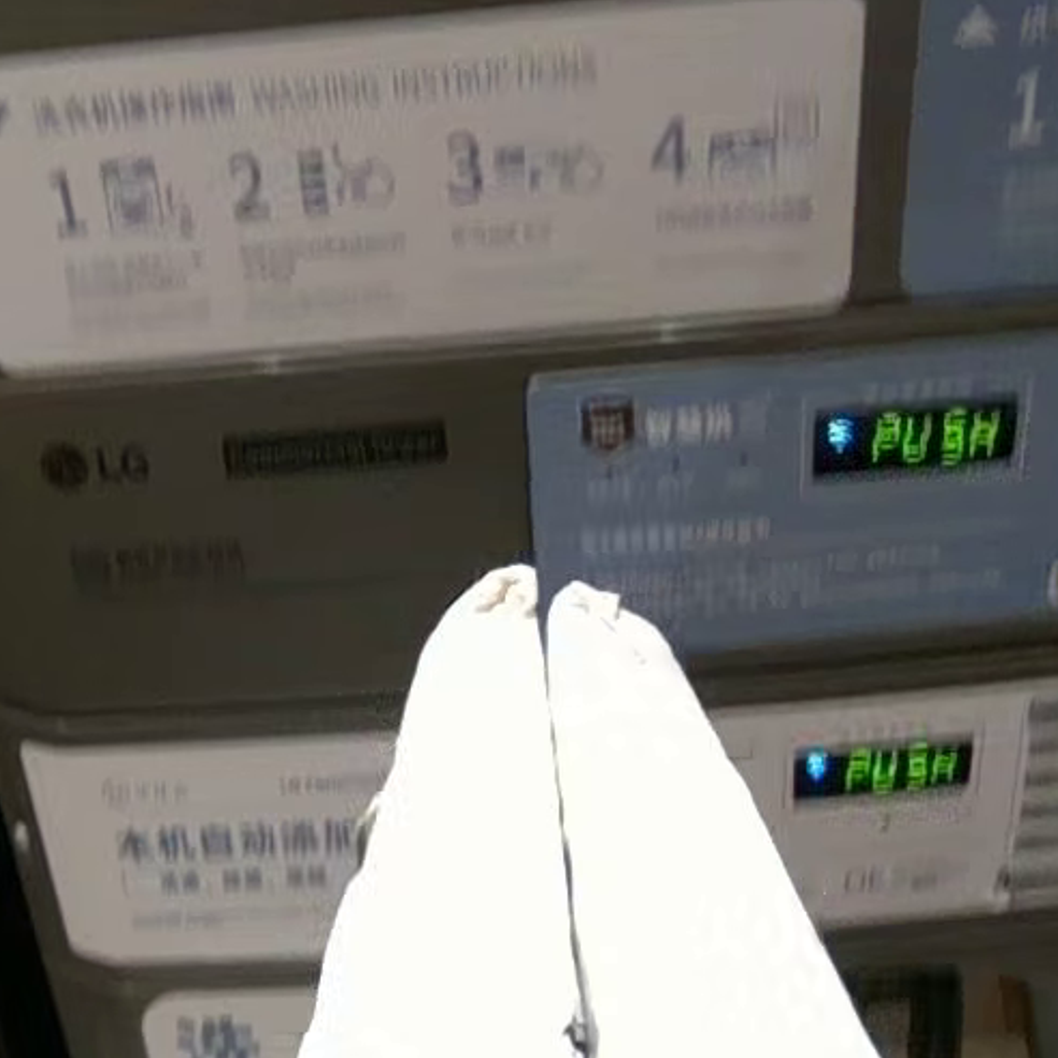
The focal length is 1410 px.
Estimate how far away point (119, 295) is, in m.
0.462
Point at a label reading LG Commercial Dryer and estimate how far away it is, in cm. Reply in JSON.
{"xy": [521, 170], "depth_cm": 44.1}
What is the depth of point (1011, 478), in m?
0.492
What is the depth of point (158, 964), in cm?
60.1
